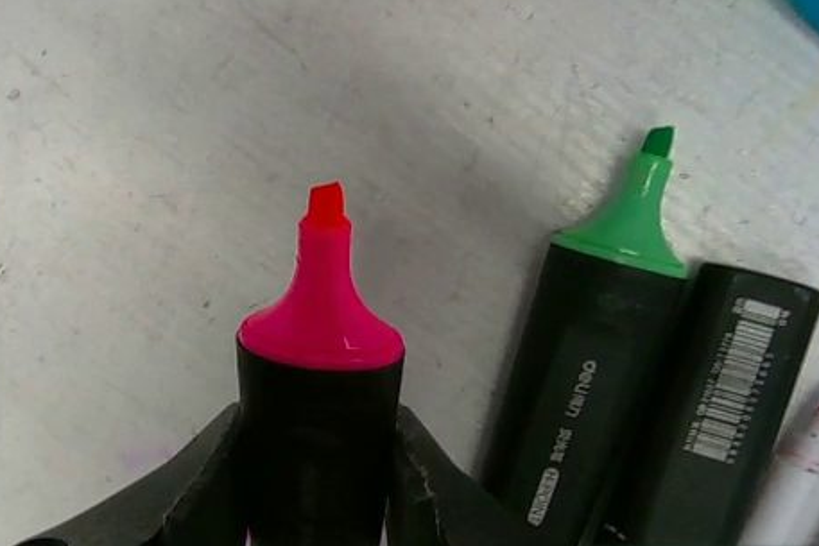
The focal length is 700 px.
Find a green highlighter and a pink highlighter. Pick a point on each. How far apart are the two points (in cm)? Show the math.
Green highlighter: at (610, 289), depth ≈ 13.6 cm
Pink highlighter: at (319, 357), depth ≈ 11.9 cm
Offset in the image plane ≈ 5.7 cm
Depth offset = 13.6 - 11.9 = 1.7 cm
Total distance = √(offset in the image plane² + depth offset²) = √(5.7² + 1.7²) = 5.9 cm
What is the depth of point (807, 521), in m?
0.153
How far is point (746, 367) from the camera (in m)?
0.137
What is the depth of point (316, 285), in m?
0.118
